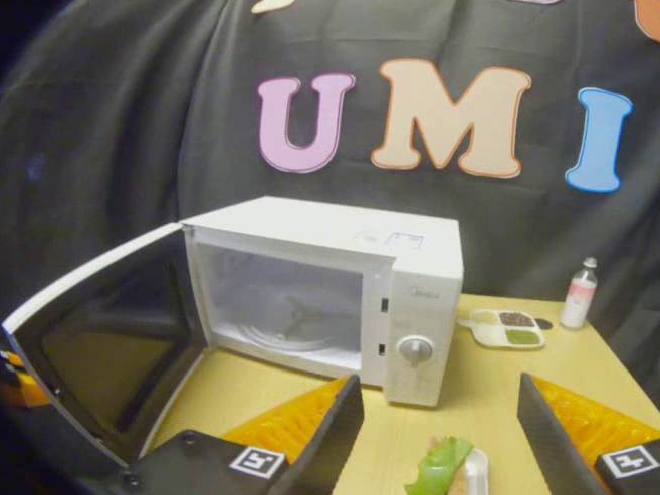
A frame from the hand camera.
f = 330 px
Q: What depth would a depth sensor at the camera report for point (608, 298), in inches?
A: Approx. 26.2 inches.
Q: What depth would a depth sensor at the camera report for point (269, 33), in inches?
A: Approx. 32.0 inches.
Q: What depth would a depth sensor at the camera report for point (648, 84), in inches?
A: Approx. 18.4 inches.
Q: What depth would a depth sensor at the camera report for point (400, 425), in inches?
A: Approx. 15.1 inches.
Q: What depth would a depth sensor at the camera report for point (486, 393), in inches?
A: Approx. 17.3 inches.
